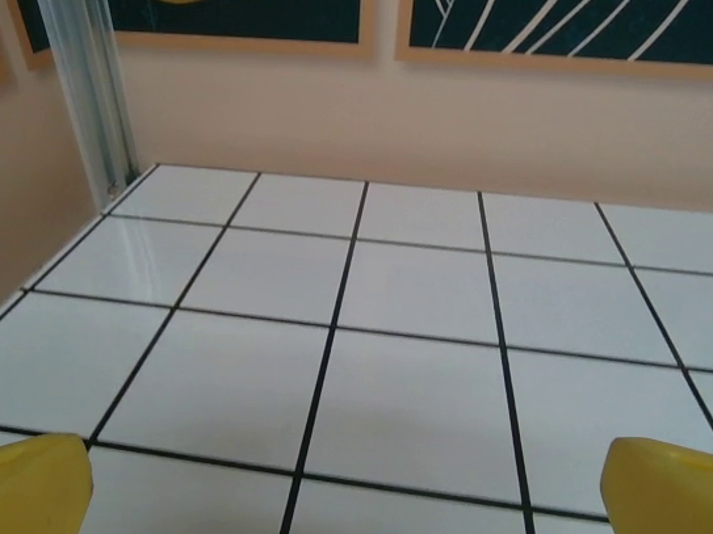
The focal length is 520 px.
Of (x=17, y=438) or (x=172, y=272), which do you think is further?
(x=172, y=272)

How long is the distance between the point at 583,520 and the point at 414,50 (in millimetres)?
360

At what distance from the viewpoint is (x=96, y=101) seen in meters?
0.457

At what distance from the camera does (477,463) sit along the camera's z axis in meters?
0.239

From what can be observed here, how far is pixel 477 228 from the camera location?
414mm

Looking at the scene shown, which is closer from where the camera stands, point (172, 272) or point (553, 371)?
point (553, 371)

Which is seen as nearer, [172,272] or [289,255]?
[172,272]

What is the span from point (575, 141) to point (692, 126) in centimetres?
9.1

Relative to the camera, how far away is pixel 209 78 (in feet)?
1.517

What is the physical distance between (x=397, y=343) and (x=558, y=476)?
0.108 meters

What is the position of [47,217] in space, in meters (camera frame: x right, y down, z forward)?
(-0.257, -0.042, 0.422)

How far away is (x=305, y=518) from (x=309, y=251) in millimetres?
202

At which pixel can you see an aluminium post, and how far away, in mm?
(86,74), 442 mm

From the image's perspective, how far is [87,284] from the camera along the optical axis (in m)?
0.334

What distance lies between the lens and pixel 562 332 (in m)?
0.316

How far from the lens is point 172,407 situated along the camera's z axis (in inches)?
10.08

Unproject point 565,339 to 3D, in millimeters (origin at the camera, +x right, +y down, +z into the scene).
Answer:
(124, 43, 311)

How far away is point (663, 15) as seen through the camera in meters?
0.399
